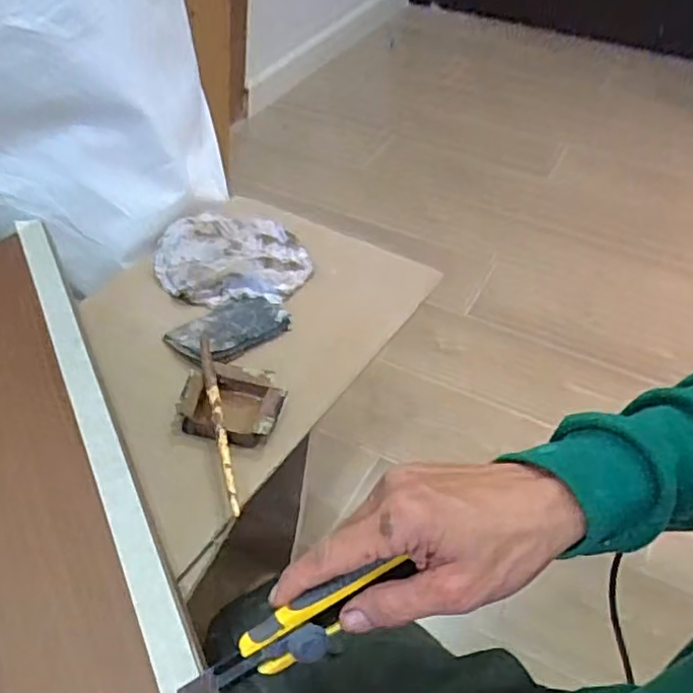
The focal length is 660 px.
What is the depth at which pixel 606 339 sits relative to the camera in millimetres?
1355

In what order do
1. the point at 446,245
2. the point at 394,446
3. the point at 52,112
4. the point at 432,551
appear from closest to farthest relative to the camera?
1. the point at 432,551
2. the point at 52,112
3. the point at 394,446
4. the point at 446,245

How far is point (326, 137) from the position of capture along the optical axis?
1.791 metres

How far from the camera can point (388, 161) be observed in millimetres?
1811

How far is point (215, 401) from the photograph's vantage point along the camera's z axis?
0.572 meters

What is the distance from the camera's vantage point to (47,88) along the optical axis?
65.5 centimetres

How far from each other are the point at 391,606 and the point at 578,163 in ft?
5.690

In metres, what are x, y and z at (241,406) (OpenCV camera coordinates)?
(-0.103, 0.060, 0.633)

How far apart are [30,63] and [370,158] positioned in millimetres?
1210

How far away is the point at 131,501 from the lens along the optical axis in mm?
423

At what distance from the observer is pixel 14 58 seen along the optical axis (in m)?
0.625

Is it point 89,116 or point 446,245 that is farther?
point 446,245

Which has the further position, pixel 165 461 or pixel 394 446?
pixel 394 446

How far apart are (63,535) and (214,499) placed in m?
0.164

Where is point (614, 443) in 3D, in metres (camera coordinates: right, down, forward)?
(0.136, 0.054, 0.365)

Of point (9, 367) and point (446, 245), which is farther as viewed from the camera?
point (446, 245)

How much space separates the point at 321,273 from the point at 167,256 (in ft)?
0.577

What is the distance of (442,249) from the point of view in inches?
62.44

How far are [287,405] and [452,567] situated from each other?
1.093 feet

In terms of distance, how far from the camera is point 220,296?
72.5 cm

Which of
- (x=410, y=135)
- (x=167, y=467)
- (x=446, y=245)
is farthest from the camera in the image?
(x=410, y=135)

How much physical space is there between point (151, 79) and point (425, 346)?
68.9cm

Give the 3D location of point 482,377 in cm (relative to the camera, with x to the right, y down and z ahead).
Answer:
(23.4, 6.7, 124.4)
